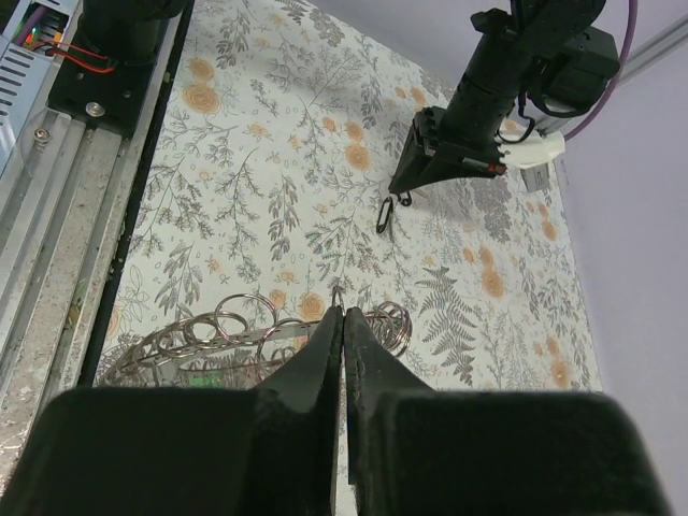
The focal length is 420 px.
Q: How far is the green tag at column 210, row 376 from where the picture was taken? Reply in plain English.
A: Maybe 36.0 centimeters.
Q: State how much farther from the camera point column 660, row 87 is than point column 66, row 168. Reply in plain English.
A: It's 36.2 centimeters deeper.
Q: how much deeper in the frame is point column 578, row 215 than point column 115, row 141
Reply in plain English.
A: I'd say 41.0 centimeters.
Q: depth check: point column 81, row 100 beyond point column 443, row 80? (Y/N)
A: N
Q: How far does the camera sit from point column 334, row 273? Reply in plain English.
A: 46.7 centimeters from the camera.
